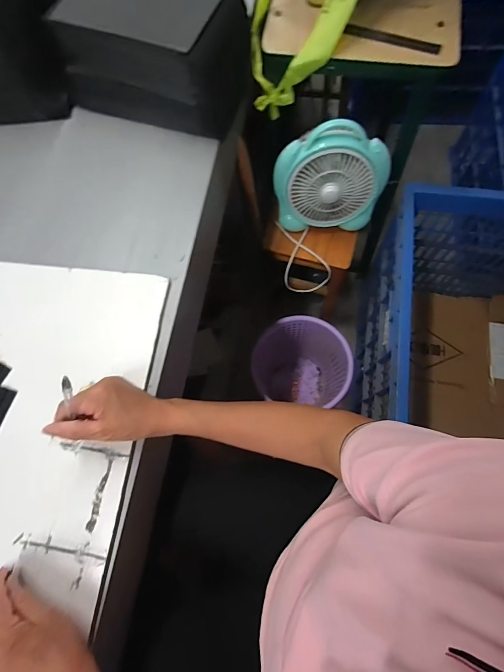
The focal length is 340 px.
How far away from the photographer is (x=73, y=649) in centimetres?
31.6

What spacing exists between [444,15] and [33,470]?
0.973 m

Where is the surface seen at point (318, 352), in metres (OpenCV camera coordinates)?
(0.231, 0.059, 1.170)

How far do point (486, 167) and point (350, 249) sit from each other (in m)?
0.687

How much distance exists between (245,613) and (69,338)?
455 mm

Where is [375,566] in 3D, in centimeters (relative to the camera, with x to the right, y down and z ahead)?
(9.1, 17.0, 24.2)

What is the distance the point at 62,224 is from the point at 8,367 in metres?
0.245

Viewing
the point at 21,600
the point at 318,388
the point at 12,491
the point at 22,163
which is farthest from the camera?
the point at 318,388

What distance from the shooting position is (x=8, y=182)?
1.908ft

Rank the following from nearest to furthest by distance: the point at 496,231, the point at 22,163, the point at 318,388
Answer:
the point at 22,163
the point at 496,231
the point at 318,388

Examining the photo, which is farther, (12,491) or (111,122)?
(111,122)

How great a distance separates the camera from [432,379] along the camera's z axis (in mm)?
1107

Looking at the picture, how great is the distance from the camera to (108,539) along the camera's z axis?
15.50 inches

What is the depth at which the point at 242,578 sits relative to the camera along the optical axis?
47.9 centimetres

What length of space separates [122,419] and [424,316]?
42.85 inches

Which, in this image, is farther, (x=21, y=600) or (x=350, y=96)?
(x=350, y=96)

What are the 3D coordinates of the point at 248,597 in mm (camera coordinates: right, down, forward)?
(-4, 369, 466)

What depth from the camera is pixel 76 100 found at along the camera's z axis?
60.5 centimetres

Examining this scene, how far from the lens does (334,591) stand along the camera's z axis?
0.269 meters

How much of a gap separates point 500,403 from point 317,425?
98.6cm

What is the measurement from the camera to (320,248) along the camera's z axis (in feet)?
2.793

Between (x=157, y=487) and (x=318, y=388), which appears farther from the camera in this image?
(x=318, y=388)

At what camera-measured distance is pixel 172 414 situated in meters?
0.408
